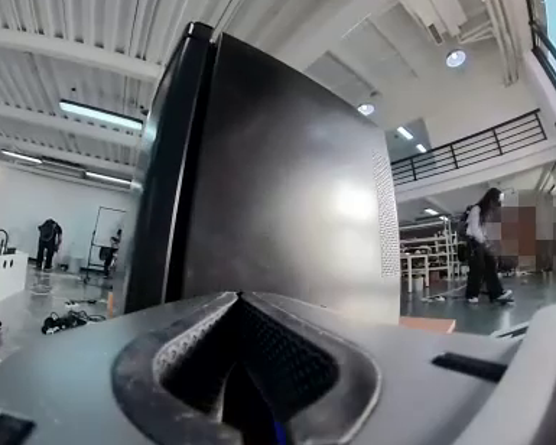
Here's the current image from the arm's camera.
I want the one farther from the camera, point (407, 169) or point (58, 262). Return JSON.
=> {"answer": "point (407, 169)"}
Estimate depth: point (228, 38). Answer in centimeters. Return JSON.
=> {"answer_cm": 20}
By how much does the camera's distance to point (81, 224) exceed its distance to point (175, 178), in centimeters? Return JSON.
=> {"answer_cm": 358}
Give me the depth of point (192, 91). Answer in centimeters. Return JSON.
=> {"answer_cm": 17}
